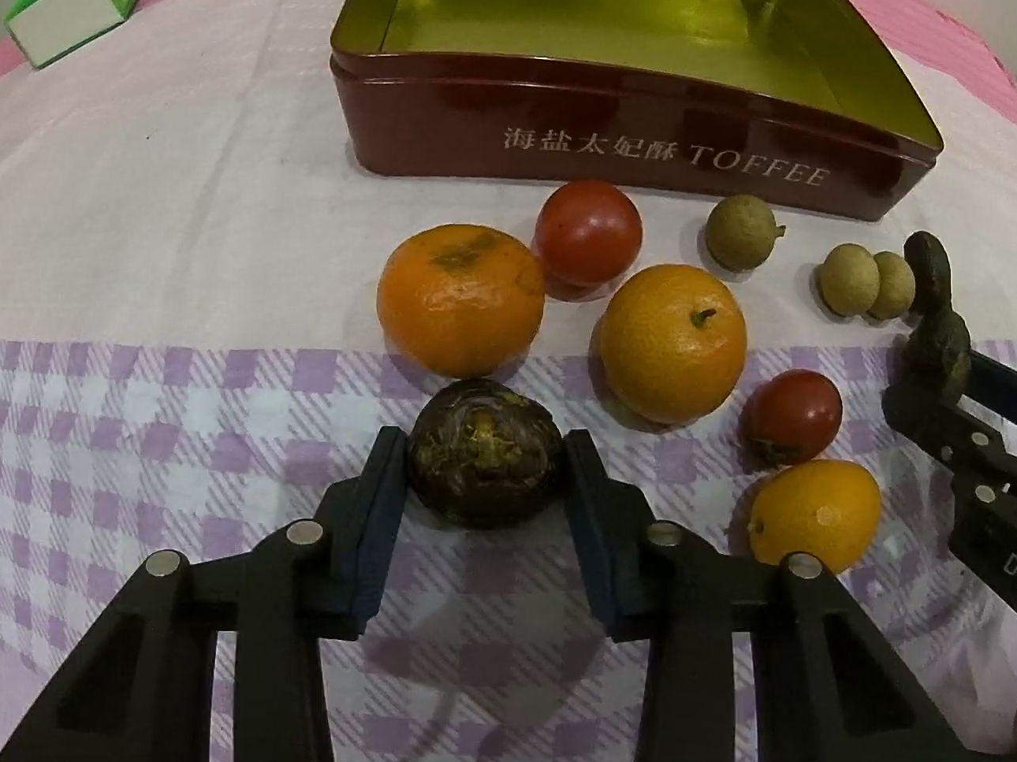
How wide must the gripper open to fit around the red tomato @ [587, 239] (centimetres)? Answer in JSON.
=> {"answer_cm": 2.9}
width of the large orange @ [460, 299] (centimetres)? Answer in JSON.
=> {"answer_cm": 3.8}
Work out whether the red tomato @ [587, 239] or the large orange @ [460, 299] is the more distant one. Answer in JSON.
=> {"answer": "red tomato"}
